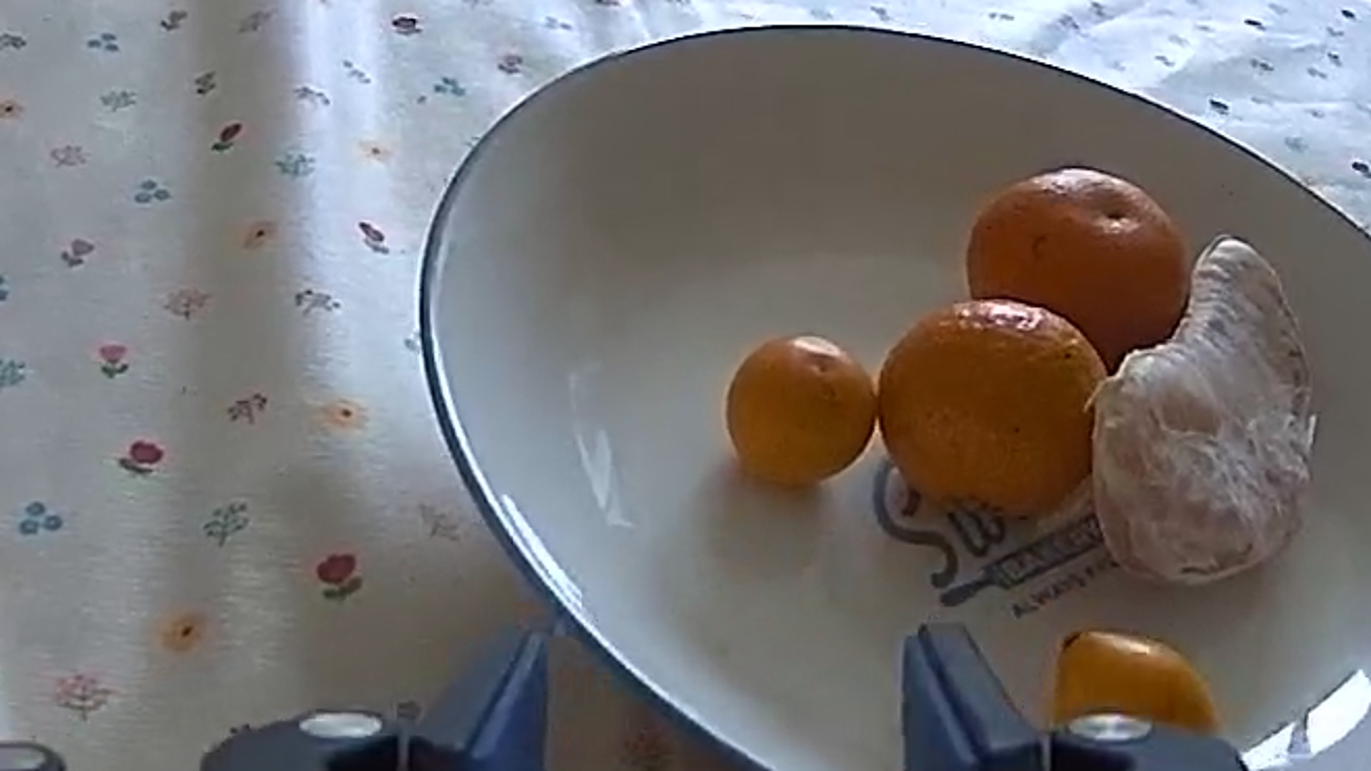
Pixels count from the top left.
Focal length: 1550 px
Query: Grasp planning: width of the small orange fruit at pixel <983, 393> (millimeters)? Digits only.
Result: 36
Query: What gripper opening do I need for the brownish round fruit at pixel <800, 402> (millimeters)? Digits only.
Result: 25
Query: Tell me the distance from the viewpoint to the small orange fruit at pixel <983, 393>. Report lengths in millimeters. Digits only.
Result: 251
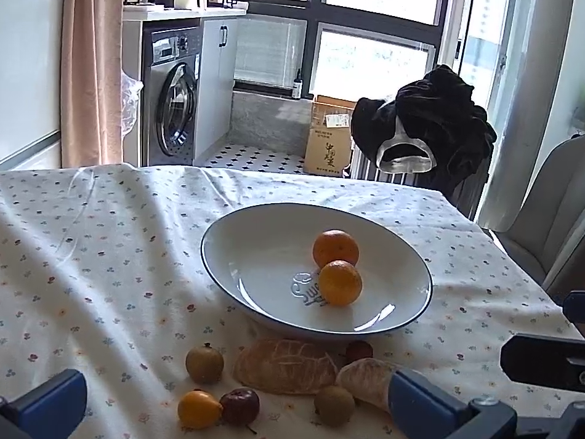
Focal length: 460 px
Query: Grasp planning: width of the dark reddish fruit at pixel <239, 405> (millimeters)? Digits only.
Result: 24
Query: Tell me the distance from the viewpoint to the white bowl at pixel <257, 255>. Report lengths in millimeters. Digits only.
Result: 442
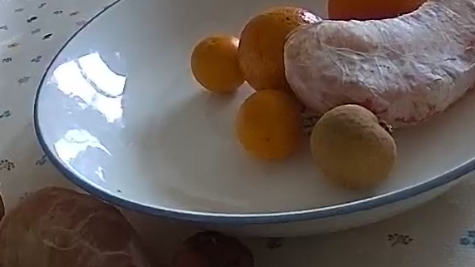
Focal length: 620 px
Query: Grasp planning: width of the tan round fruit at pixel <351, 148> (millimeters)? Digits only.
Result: 25
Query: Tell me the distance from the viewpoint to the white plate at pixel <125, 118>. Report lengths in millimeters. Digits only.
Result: 261
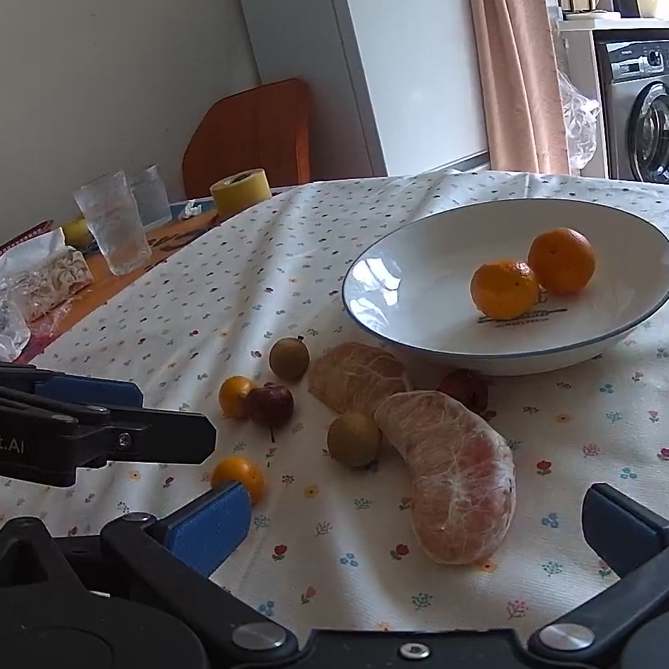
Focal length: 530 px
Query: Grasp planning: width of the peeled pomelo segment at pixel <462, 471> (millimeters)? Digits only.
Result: 43
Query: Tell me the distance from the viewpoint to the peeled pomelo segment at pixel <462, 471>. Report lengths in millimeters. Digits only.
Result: 207
